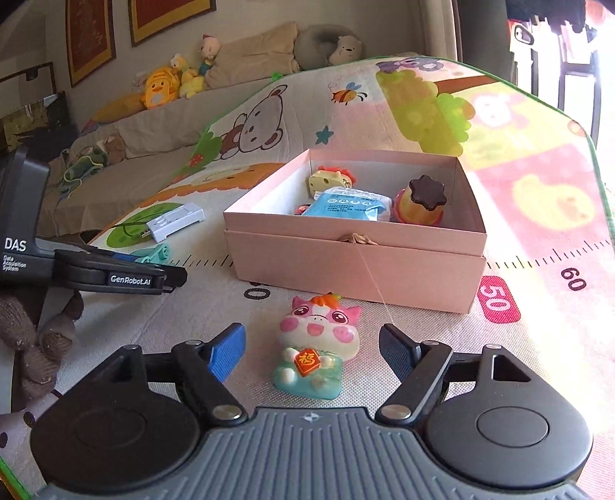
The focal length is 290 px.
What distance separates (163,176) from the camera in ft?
2.911

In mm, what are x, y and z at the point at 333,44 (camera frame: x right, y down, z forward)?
(102, -1004, 1056)

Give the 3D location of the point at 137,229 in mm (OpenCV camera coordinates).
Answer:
(-274, -48, 390)

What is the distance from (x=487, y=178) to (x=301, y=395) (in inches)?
15.25

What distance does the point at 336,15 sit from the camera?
1.013 m

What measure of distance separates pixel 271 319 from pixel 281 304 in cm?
1.7

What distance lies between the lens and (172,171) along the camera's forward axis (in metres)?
0.935

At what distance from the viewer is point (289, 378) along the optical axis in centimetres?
14.5

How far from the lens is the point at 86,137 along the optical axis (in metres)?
1.477

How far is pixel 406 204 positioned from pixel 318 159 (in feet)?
0.496

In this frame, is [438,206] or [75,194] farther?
[75,194]

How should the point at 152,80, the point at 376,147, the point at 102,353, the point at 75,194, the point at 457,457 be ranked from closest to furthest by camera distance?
the point at 457,457 → the point at 102,353 → the point at 376,147 → the point at 75,194 → the point at 152,80

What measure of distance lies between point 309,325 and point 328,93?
23.16 inches

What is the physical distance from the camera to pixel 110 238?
1.235 ft

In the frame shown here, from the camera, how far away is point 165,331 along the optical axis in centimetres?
21.3

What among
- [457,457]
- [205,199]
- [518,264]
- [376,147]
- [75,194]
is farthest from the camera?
[75,194]

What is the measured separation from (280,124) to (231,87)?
0.734 metres

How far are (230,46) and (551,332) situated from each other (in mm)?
1653

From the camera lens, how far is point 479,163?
0.378m

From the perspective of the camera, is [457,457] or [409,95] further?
[409,95]

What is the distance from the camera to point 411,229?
0.572ft

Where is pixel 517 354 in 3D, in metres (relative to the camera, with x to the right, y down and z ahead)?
(0.145, 0.067, 0.156)
